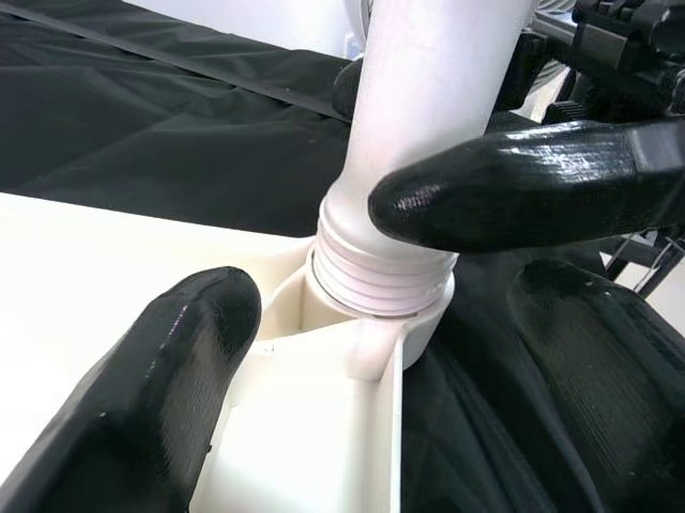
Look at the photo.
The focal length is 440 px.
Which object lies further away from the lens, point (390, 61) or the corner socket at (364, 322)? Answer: The corner socket at (364, 322).
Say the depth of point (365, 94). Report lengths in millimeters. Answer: Approx. 124 millimeters.
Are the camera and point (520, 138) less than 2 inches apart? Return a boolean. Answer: False
